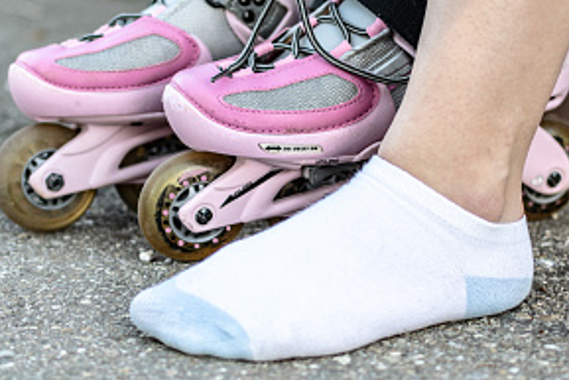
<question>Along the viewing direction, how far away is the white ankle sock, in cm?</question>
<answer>94.0 centimeters</answer>
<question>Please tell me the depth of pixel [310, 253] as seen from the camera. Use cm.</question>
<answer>94.4 centimeters</answer>
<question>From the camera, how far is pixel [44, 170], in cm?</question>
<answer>111.7 centimeters</answer>
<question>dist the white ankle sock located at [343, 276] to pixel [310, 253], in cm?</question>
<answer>2.3 centimeters</answer>
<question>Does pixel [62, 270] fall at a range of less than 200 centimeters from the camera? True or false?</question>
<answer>True</answer>
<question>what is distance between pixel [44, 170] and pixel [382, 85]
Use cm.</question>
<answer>22.8 centimeters</answer>
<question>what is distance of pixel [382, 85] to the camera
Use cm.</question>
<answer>108.0 centimeters</answer>
